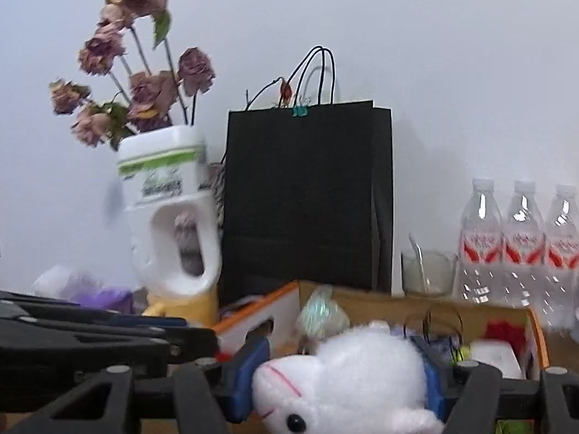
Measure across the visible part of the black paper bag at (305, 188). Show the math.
Physical span: about 24.7 cm
Opposite edges: (304, 109), (307, 279)
Apparent span = sqrt((307 - 304)^2 + (279 - 109)^2) = 170 px
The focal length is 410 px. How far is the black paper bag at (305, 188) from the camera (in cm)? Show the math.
Distance = focal length * physical span / apparent span = 410 * 24.7 / 170 = 59.6 cm
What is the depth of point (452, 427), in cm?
6.8
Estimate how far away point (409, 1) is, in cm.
55.5
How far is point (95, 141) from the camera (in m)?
0.569
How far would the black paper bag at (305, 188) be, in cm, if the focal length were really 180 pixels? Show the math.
Distance = focal length * physical span / apparent span = 180 * 24.7 / 170 = 26.2 cm
